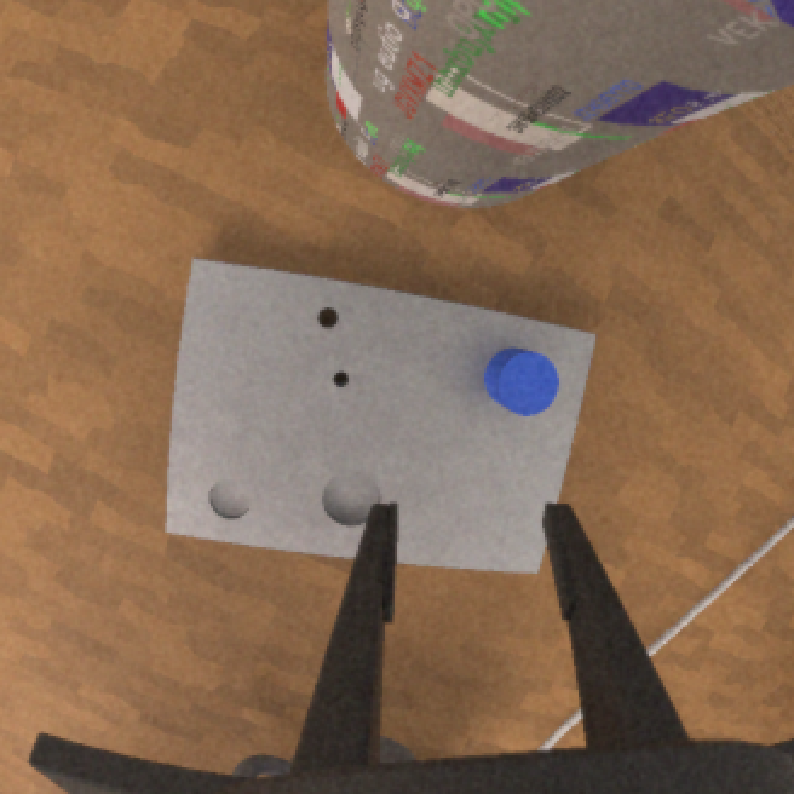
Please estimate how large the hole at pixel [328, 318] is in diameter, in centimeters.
~0.7 centimeters.
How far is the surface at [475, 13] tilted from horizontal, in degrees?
~90°.
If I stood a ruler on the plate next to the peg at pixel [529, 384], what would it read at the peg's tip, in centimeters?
~1.7 centimeters.
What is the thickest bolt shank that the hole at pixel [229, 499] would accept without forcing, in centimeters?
~1.6 centimeters.
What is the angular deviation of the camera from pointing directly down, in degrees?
~12°.
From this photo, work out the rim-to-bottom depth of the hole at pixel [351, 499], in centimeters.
~0.5 centimeters.
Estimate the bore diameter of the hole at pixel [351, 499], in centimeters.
~2.1 centimeters.
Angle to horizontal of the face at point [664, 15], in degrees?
~90°.
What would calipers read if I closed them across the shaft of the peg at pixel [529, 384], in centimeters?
~2.2 centimeters.
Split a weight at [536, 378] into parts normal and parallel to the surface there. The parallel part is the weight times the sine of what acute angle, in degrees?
~0°.
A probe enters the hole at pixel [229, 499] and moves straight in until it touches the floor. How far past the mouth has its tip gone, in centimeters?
~0.3 centimeters.
